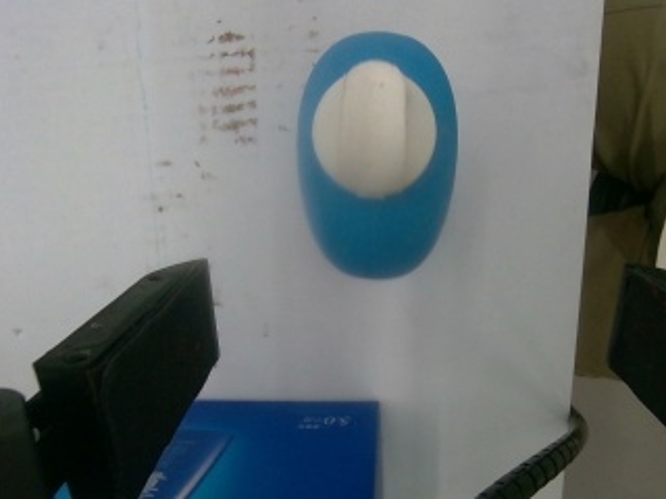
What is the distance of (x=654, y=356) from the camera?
0.259 feet

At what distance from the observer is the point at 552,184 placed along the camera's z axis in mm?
287

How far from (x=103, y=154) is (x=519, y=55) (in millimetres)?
283

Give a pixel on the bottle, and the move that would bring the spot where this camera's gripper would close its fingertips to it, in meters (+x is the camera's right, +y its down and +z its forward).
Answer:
(377,165), offset (-0.007, -0.029, 0.002)

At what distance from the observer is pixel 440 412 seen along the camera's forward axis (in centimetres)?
31.8

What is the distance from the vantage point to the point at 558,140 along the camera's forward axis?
0.283m

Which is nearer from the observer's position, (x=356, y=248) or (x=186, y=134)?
(x=356, y=248)

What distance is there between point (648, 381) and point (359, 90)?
0.287 feet

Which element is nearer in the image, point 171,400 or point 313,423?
point 171,400

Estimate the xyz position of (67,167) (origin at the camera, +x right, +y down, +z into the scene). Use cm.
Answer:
(-18.1, -5.6, 32.2)

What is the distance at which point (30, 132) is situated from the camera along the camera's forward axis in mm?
322

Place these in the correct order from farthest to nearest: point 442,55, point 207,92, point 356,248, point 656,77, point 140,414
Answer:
point 656,77, point 207,92, point 442,55, point 356,248, point 140,414

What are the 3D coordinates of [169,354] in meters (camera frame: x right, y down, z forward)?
(-0.028, 0.018, 0.081)

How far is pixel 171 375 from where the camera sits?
0.081 meters

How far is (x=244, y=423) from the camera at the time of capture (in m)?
0.306

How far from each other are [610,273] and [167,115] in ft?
1.287

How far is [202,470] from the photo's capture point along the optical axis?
258 mm

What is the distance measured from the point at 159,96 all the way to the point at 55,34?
0.079m
